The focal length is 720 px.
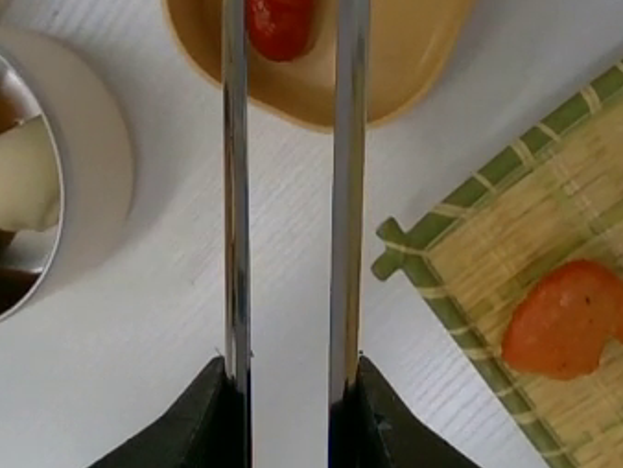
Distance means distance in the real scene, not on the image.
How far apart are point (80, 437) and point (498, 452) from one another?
0.627 feet

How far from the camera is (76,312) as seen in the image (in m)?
0.323

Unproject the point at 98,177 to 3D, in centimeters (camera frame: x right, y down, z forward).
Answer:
(-7.9, -2.1, 27.0)

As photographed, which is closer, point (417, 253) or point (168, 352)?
point (417, 253)

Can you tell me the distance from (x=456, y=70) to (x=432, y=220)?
0.057 meters

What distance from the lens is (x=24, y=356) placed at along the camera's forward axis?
0.333m

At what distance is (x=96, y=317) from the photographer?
32.2 centimetres

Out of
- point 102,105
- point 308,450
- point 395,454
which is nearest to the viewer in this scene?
point 395,454

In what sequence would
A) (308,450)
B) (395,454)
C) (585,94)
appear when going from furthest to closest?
(308,450) > (585,94) > (395,454)

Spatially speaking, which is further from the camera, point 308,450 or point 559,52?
point 308,450

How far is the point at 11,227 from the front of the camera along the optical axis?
0.888 ft

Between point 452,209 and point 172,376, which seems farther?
point 172,376

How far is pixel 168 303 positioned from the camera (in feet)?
1.029

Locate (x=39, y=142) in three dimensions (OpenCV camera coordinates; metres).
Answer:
(-0.096, -0.032, 0.255)

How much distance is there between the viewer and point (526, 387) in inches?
11.13

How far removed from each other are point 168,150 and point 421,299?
0.395ft

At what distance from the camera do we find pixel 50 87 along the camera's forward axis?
255 millimetres

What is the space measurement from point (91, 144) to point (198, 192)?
0.052 meters

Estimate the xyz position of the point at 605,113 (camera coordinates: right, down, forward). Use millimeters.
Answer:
(104, -43, 258)

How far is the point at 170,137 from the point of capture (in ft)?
0.983

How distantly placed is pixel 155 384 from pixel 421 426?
0.240 metres

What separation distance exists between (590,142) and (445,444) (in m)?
0.195

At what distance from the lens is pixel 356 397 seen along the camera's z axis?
4.66 inches
